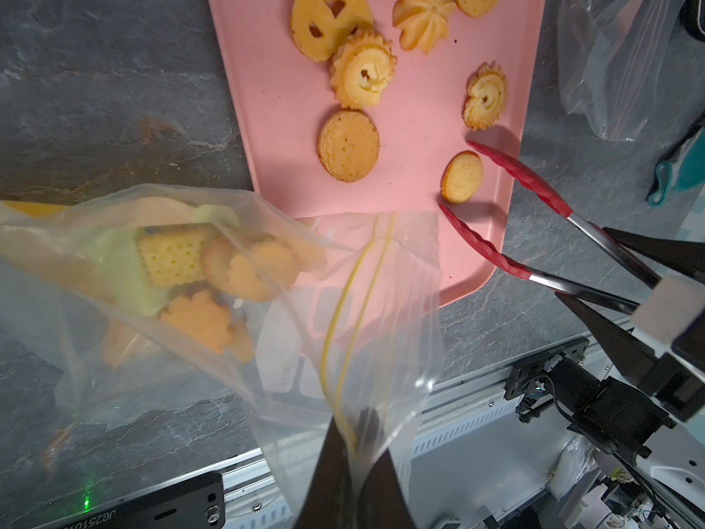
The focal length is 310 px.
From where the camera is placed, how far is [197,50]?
0.15m

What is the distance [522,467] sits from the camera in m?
0.71

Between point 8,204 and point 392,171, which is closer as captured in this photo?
point 8,204

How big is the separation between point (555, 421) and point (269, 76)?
0.82m

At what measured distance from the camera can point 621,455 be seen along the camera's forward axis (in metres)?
0.42

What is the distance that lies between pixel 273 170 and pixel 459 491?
65.9cm

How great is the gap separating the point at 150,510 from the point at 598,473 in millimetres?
1320

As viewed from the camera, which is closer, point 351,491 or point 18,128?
point 351,491

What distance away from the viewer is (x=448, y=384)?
39.8 centimetres

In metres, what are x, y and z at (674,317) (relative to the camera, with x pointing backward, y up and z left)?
(-0.146, -0.023, -0.153)

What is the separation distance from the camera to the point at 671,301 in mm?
149

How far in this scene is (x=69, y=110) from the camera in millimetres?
136

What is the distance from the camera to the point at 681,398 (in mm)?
195

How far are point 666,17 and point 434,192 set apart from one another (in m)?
0.26

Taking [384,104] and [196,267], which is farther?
[384,104]

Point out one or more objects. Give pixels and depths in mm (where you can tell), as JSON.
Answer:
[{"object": "pink tray", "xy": [271, 146], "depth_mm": 177}, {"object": "resealable bag", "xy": [215, 292]}, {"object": "desk", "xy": [53, 83], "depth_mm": 130}]

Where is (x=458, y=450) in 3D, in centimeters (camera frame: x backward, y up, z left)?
(-49.9, -27.8, -16.9)

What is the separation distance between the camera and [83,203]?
0.15 m
